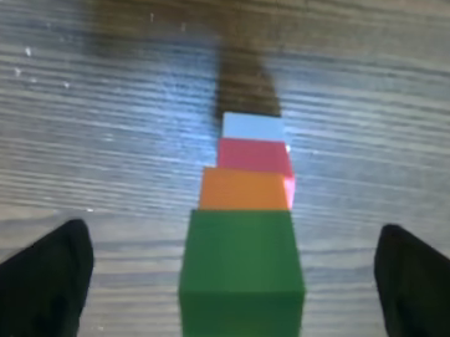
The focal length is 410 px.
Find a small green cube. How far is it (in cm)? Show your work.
Position in the image: (241, 281)
Edges: (182, 273), (301, 273)
Span in the image = 301 - 182 = 119 px
True span ≈ 2.5 cm
Distance from the camera = focal length * true span / span in the image = 410 * 2.5 / 119 = 8.6 cm
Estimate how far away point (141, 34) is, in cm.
16.4
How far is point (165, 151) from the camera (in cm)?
18.5
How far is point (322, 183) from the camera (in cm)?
19.2
